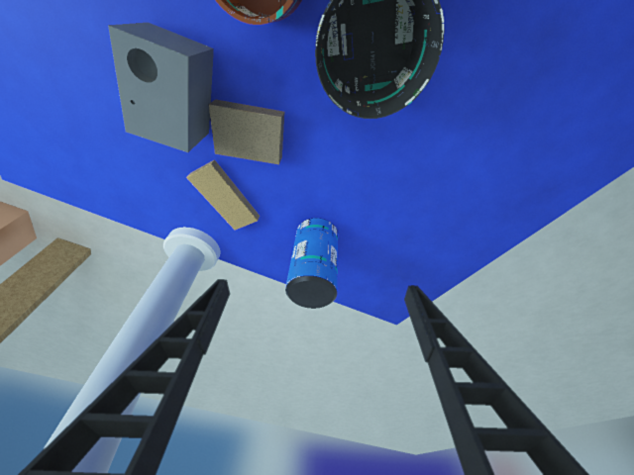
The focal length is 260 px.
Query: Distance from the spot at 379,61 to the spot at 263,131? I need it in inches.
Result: 6
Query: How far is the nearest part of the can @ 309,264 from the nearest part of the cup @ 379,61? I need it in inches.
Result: 7
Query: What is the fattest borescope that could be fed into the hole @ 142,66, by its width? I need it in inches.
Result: 1
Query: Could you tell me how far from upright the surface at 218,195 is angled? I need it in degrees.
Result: 90
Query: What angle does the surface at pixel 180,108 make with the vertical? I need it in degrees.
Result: 90
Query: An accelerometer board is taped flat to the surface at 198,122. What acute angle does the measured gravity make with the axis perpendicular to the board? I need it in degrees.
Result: 90
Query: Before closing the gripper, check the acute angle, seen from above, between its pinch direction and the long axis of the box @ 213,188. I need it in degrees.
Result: 61
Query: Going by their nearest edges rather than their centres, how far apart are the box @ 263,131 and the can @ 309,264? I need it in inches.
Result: 4
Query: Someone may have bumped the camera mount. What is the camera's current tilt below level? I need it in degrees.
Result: 48
